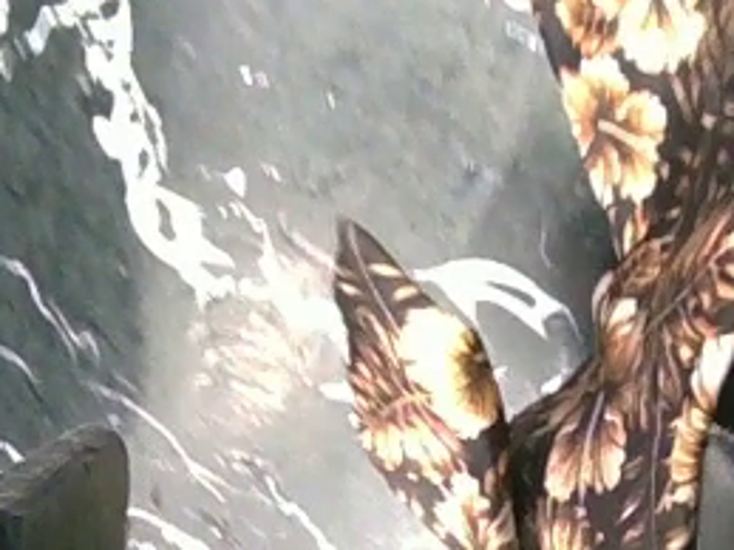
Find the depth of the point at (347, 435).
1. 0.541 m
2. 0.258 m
2

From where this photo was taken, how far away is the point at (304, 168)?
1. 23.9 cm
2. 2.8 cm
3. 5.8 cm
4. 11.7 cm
1

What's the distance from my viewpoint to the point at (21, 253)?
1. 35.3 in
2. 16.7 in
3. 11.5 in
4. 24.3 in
3

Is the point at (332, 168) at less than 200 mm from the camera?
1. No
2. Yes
1

